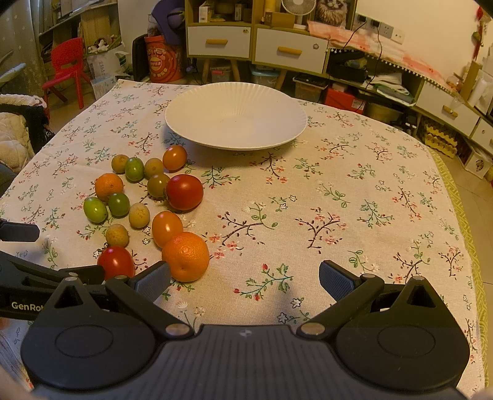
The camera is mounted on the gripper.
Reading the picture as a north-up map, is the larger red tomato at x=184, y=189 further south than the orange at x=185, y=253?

No

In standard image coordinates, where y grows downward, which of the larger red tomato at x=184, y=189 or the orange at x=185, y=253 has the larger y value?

The orange

